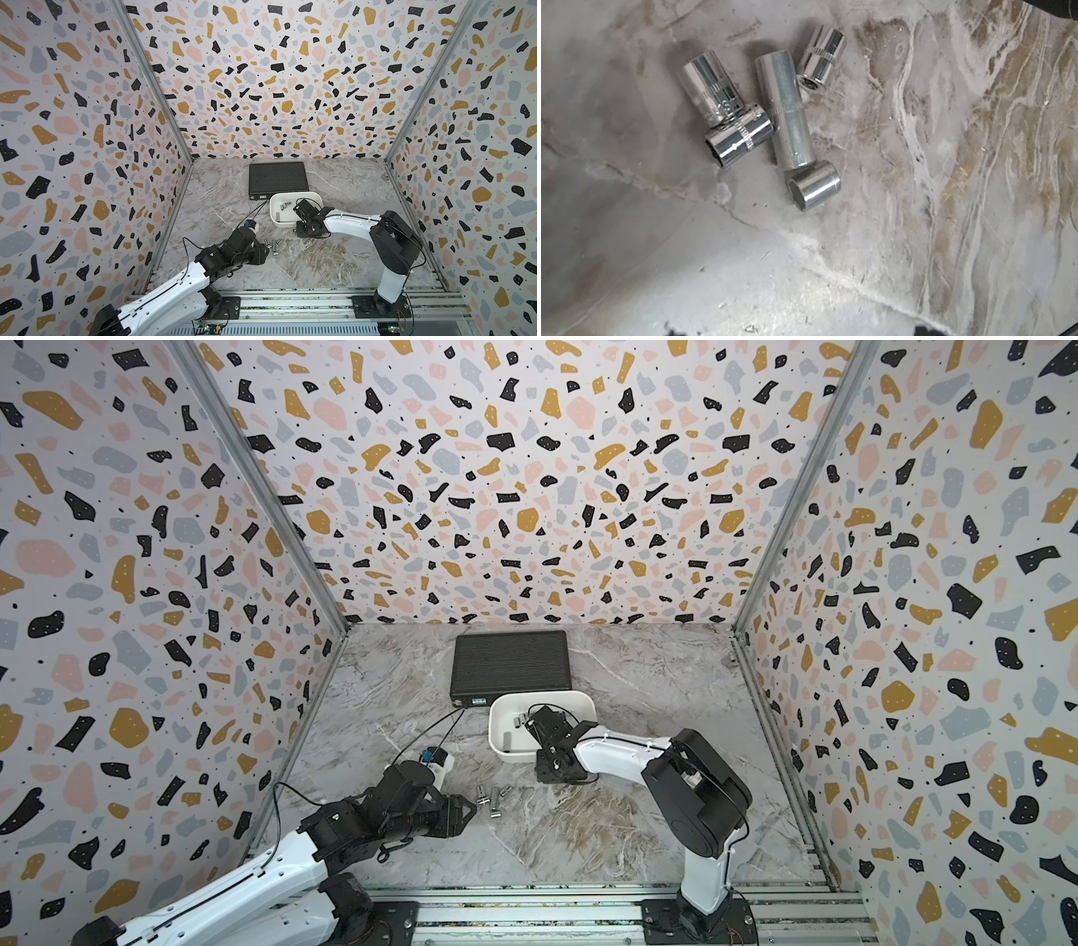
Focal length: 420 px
The vector from the surface at (689, 281) to the surface at (877, 202) has a length of 9cm.
Of the surface at (723, 73) and the surface at (1074, 208), the more distant from the viewpoint is the surface at (1074, 208).
The distance from the camera to the surface at (689, 281) comes out to 18cm.
Looking through the camera, the surface at (877, 202) is about 21cm away.
